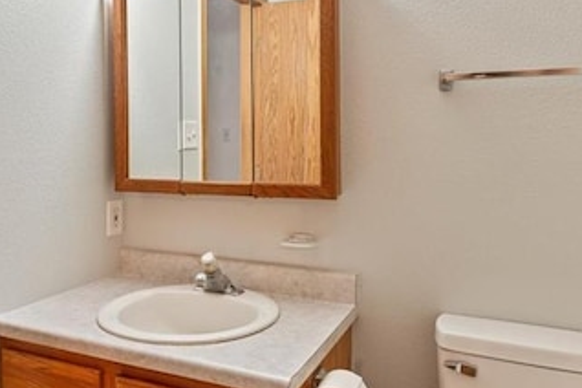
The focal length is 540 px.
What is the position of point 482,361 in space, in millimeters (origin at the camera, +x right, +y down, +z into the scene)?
(456, 403, 1375)

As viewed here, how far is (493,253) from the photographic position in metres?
1.49

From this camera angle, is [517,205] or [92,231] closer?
[517,205]

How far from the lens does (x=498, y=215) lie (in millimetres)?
1484

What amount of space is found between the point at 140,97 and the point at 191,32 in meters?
0.28

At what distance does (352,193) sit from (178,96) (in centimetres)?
65

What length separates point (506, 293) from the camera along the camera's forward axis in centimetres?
149

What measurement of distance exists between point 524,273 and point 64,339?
1.19 m

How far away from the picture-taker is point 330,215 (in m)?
1.65

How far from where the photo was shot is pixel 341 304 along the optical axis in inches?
64.0

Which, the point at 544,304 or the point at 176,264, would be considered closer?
the point at 544,304

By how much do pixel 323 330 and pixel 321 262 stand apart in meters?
0.30

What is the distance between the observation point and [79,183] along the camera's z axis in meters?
1.71

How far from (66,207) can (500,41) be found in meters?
1.36

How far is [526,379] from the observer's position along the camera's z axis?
1.34m

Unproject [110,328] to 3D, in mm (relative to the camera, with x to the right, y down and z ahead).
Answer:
(-456, 334, 1325)

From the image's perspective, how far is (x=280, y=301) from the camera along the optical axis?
1.66 meters

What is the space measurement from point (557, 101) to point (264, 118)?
0.79 m

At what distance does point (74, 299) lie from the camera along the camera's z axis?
159cm

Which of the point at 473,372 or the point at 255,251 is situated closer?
the point at 473,372

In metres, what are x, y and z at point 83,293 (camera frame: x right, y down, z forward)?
(-0.66, 0.31, 1.65)
